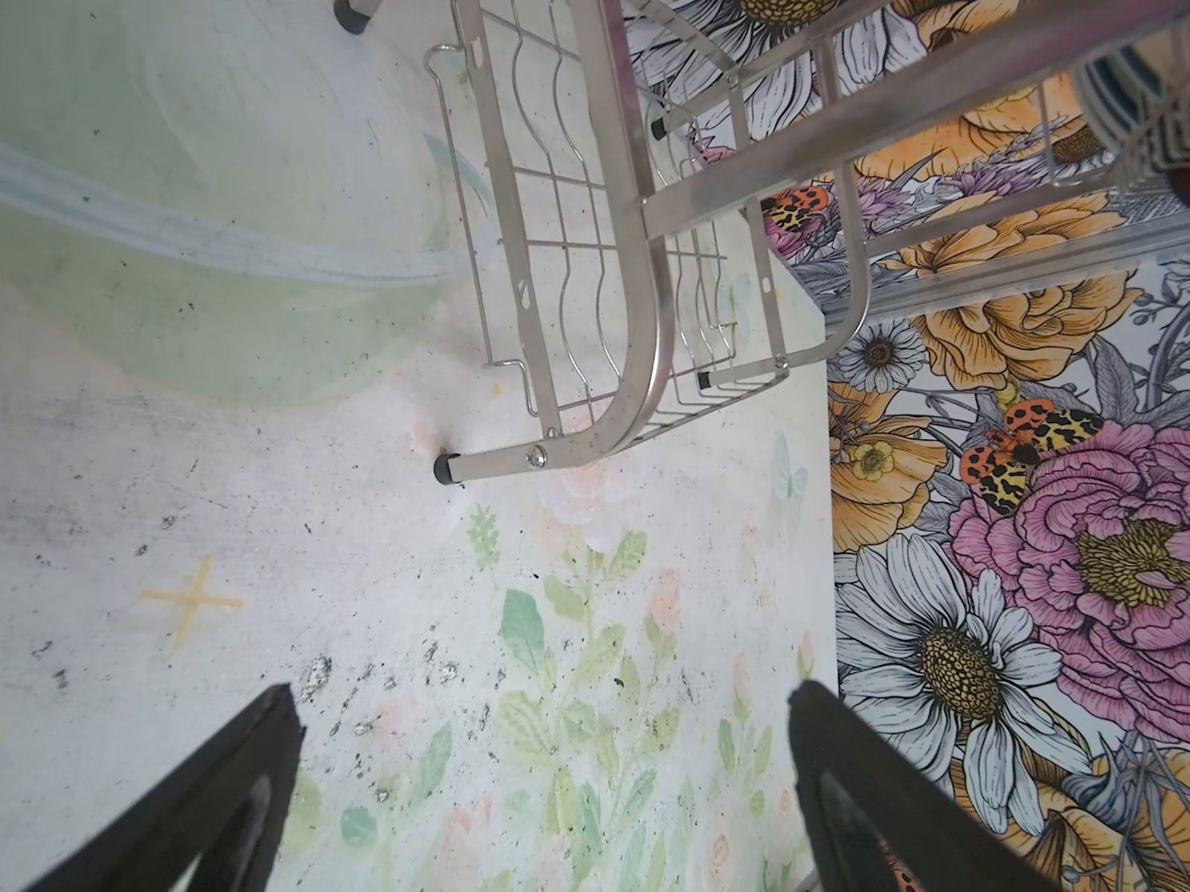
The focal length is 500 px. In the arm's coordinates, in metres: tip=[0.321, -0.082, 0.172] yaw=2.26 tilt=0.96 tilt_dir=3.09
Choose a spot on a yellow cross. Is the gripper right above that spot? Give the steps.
Yellow cross: pixel (192, 599)
Going straight down, the gripper lands at: (270, 616)
Error right in the image ≈ -0.028 m
Error up in the image ≈ 0.009 m
Image right, in the arm's axes = (cos(yaw), sin(yaw)) = (cos(2.26), sin(2.26)) = (-0.636, 0.772)
Image up, in the arm's axes = (-sin(yaw), cos(yaw)) = (-0.772, -0.636)
Move = error right × image right + error up × image up = -0.028 × (-0.636, 0.772) + 0.009 × (-0.772, -0.636) = (0.011, -0.027) m
New position = tip + move = (0.321, -0.082) + (0.011, -0.027) = (0.332, -0.109) m
Distance to move = √(0.011² + (-0.027)²) = 0.029 m
Lined up (within 0.02 m)? 0.029 ≥ 0.02, so no
